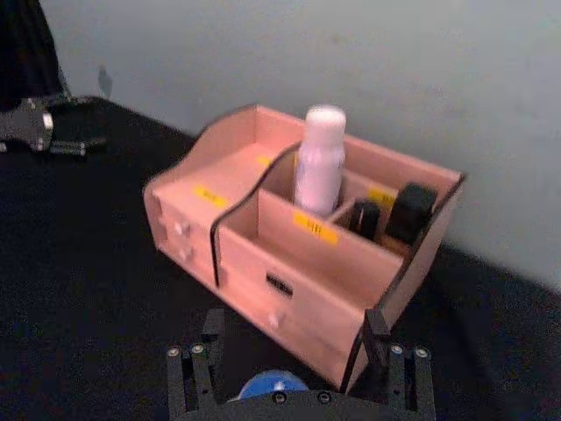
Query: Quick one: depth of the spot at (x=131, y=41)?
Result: About 69.2 cm.
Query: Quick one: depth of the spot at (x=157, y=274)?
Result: About 39.9 cm.
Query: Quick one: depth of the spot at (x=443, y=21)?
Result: About 35.5 cm.
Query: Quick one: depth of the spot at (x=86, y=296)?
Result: About 37.0 cm.
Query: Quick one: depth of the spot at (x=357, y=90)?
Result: About 45.0 cm.
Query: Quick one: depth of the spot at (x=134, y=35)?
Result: About 67.5 cm.
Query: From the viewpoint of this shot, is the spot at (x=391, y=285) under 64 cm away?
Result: yes
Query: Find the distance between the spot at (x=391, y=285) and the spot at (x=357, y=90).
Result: Best guess: 28.4 cm.
